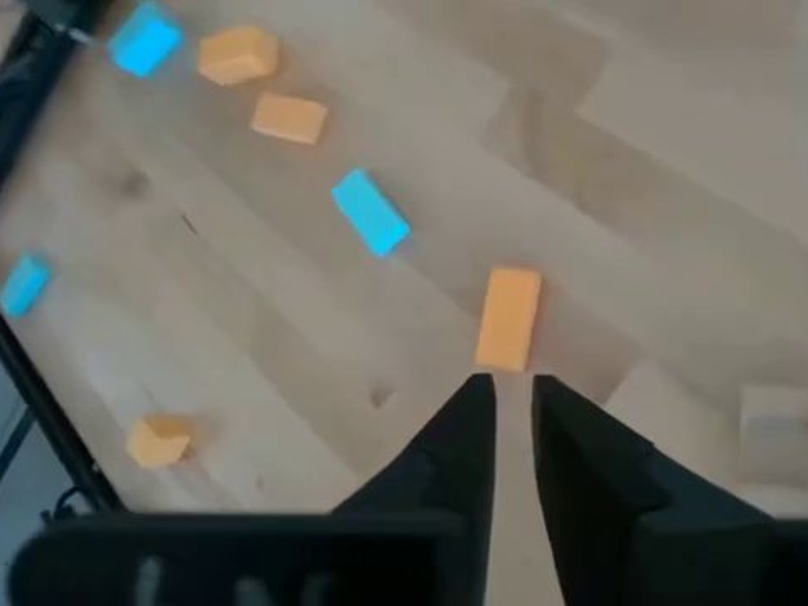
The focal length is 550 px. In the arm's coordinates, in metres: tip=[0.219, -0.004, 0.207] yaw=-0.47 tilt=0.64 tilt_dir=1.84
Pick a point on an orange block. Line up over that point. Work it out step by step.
Orange block: pixel (512, 295)
Spot straight below the gripper: (664, 373)
Error right in the picture: about -0.087 m
Error up in the picture: about 0.047 m
Picture right, in the arm's axes = (cos(yaw), sin(yaw)) = (cos(-0.47), sin(-0.47)) = (0.892, -0.453)
Picture up, in the arm's axes = (-sin(yaw), cos(yaw)) = (0.453, 0.892)
Move = error right * picture right + error up * picture up = -0.087 * (0.892, -0.453) + 0.047 * (0.453, 0.892) = (-0.056, 0.081) m
Goal = tip + move = (0.219, -0.004) + (-0.056, 0.081) = (0.163, 0.077) m
Length of the move = sqrt((-0.056)^2 + 0.081^2) = 0.098 m
Already lined up (within 0.02 m)? 0.098 >= 0.02, so no
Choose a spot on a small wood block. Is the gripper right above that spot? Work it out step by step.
Small wood block: pixel (160, 436)
Spot straight below the gripper: (664, 373)
Error right in the picture: about -0.382 m
Error up in the picture: about -0.057 m
Picture right, in the arm's axes = (cos(yaw), sin(yaw)) = (cos(-0.47), sin(-0.47)) = (0.892, -0.453)
Picture up, in the arm's axes = (-sin(yaw), cos(yaw)) = (0.453, 0.892)
Move = error right * picture right + error up * picture up = -0.382 * (0.892, -0.453) + (-0.057) * (0.453, 0.892) = (-0.367, 0.122) m
Goal = tip + move = (0.219, -0.004) + (-0.367, 0.122) = (-0.148, 0.118) m
Length of the move = sqrt((-0.367)^2 + 0.122^2) = 0.387 m
Lined up (within 0.02 m)? 0.387 >= 0.02, so no
